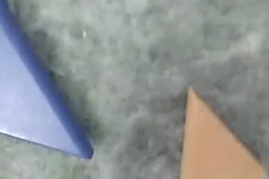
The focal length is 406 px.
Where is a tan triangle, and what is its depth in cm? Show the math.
Pixel: (212, 165)
Edges: (181, 163), (265, 171)
Size in the image = √((265 - 181)² + (171 - 163)²) = 84 px
Physical size ≈ 2.4 cm
Depth = focal length × physical size / size in the image = 406 × 2.4 / 84 = 11.6 cm
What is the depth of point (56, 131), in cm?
11.5
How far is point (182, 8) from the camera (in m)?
0.11
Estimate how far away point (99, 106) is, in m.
0.12
